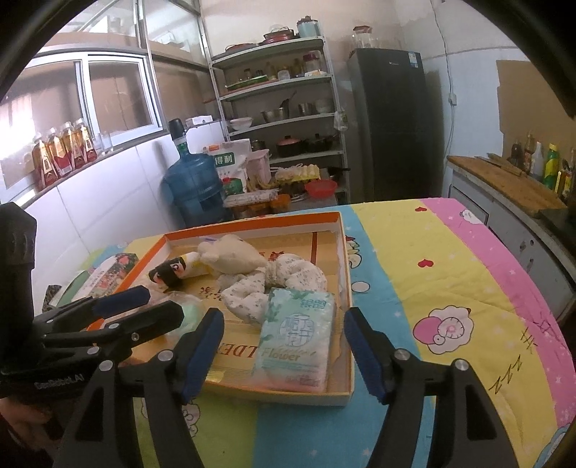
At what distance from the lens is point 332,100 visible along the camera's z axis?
5.616 ft

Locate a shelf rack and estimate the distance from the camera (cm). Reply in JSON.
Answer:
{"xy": [281, 108], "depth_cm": 164.8}

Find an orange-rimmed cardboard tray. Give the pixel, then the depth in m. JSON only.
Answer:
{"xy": [346, 273], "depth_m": 0.191}

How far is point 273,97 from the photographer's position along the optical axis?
5.685 ft

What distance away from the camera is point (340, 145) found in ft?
5.587

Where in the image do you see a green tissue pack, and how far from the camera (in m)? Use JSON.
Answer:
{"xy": [295, 340], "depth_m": 0.140}

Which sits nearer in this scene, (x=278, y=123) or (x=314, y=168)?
(x=314, y=168)

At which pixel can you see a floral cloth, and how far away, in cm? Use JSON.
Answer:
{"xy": [284, 279], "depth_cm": 21.9}

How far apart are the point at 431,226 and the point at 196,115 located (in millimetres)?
1910

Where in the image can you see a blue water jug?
[194,190]

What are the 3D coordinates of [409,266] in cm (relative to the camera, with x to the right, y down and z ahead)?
(13.9, 1.7, 21.8)

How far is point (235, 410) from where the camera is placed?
0.133 metres

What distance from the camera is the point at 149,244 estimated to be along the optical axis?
42.0cm

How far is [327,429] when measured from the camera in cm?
11.1

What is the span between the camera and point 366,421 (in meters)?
0.109

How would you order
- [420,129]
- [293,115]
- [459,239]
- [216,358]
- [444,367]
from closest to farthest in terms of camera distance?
[444,367], [216,358], [459,239], [420,129], [293,115]

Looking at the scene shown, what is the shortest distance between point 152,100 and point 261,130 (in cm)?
116.6

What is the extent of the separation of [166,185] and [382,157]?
155.0cm

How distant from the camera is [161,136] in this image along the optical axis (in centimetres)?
89.7

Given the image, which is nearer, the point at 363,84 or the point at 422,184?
the point at 363,84

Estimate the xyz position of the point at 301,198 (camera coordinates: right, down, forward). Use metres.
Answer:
(0.089, -0.281, 1.153)

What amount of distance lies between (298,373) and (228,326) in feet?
0.324
